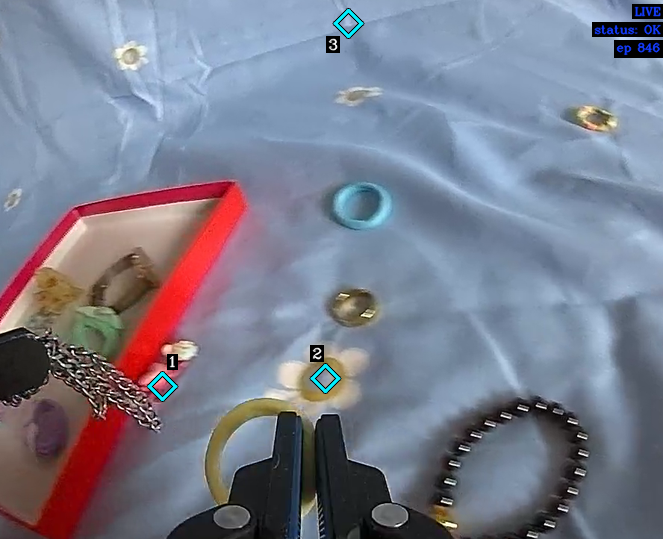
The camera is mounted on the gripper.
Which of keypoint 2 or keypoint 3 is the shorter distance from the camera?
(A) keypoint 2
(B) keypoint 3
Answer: (A) keypoint 2
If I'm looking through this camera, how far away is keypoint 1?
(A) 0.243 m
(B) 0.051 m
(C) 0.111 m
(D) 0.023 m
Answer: (A) 0.243 m
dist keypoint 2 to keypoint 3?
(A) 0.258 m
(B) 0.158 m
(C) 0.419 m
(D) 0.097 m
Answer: (C) 0.419 m
